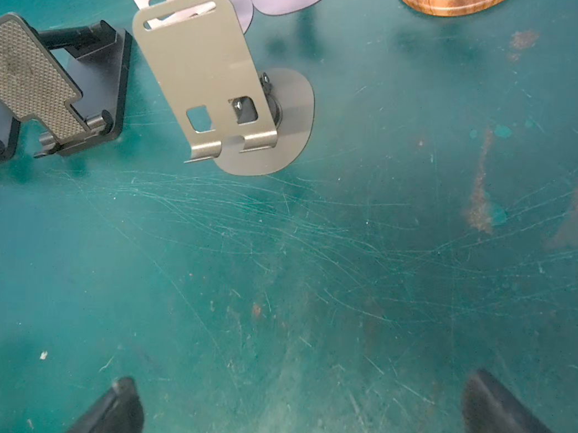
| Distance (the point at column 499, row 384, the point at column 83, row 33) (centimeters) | 38.3 |
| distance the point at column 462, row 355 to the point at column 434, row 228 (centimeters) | 6.0 |
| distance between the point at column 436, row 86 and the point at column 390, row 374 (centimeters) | 15.9 |
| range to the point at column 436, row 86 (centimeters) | 22.7 |
